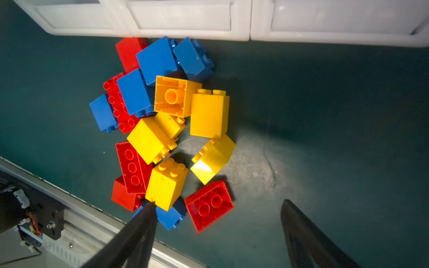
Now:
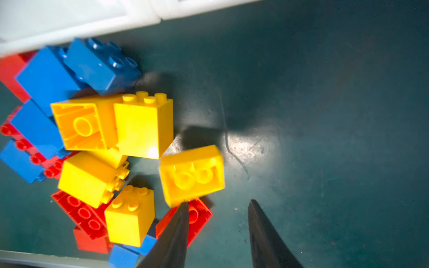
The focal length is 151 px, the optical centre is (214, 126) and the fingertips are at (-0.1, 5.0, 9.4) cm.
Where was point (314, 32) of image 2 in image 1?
[363, 77]
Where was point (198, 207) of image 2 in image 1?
[222, 196]
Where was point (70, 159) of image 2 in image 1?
[144, 119]
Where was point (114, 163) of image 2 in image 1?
[171, 134]
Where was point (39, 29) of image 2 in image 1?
[168, 26]
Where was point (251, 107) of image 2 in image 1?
[293, 123]
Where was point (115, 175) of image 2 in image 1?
[168, 144]
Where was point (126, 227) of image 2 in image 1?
[163, 189]
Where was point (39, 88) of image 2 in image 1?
[149, 63]
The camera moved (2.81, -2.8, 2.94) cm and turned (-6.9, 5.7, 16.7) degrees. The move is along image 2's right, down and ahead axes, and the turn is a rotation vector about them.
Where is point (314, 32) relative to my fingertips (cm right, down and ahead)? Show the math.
Same point in image 1: (363, 77)
Lens distortion: small
Without the rotation = (363, 77) rotated by (6.9, -5.7, -16.7) degrees = (322, 23)
Shift in y = 23 - 32 = -9 px, too small to triangulate
Depth by eye ≈ 11.2 cm
Right of the camera ≈ 7.4 cm
Down from the camera ≈ -6.6 cm
From the fingertips = (right, down, depth) - fingertips = (7.4, -6.6, 11.2) - (-0.1, 5.0, 9.4) = (7.5, -11.6, 1.8) cm
If I closed now, would that point be between the fingertips? no
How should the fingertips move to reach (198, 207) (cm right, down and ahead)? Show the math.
Same point in image 1: (222, 196)
Lens distortion: small
Without the rotation = (222, 196) rotated by (6.9, -5.7, -16.7) degrees = (223, 172)
Shift in y = 172 - 207 = -35 px
Pixels from centre = 172 - 126 = 46 px
Depth = (focal length * move down - pixels from centre * move ahead) / shift = (151 * (-2.8) - 46 * 2.94) / (-35) = (-422.8 - 135.24) / (-35) = -558.04 / (-35) = 15.9 cm
Right of the camera ≈ -1.7 cm
Down from the camera ≈ 8.0 cm
From the fingertips = (right, down, depth) - fingertips = (-1.7, 8.0, 15.9) - (-0.1, 5.0, 9.4) = (-1.6, 3.0, 6.5) cm
If I closed now, would that point be between the fingertips? no
